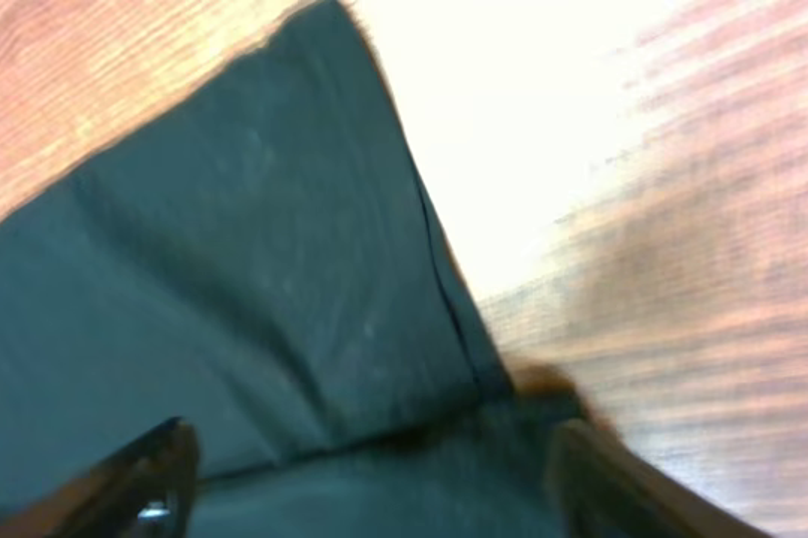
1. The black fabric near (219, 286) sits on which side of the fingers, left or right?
Left.
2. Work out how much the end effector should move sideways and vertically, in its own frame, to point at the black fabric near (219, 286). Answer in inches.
2.6 inches to the left and 0.9 inches down.
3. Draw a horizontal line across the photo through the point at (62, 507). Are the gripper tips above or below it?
Above.
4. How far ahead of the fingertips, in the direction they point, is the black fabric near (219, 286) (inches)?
4.5 inches.
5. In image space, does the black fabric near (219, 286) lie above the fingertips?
Yes.
